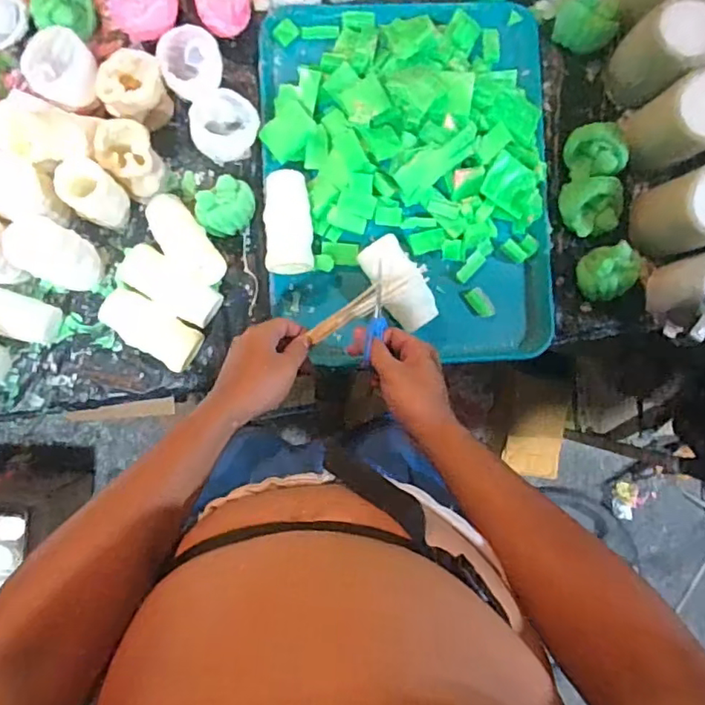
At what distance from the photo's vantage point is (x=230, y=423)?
1.649 feet

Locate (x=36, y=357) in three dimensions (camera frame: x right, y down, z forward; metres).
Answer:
(-0.375, 0.006, 0.655)

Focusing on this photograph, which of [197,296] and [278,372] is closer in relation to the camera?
[278,372]

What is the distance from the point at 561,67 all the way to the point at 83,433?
120.7 centimetres

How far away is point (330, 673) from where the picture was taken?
0.926 ft

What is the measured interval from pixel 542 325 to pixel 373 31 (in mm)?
412

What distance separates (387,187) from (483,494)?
1.246 ft

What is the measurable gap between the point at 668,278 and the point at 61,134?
710 mm

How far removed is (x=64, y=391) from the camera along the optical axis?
0.659m

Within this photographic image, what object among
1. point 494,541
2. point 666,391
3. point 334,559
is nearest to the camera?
point 334,559

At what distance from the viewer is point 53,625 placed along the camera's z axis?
33.7cm

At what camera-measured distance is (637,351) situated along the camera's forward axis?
1.020 metres

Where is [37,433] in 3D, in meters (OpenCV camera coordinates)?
(-0.737, 0.188, 1.294)

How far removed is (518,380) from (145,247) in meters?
0.869

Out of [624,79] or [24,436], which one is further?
[24,436]

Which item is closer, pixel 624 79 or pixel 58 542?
pixel 58 542

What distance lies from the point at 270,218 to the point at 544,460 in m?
0.823

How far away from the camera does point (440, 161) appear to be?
0.662m

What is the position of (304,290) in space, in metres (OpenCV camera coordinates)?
(-0.060, -0.077, 0.688)

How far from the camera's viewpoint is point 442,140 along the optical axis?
65.6 cm

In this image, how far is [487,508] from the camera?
0.474 meters

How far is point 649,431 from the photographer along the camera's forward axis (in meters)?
1.023

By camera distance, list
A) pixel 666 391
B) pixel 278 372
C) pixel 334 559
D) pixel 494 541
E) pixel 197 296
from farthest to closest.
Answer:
1. pixel 666 391
2. pixel 197 296
3. pixel 278 372
4. pixel 494 541
5. pixel 334 559
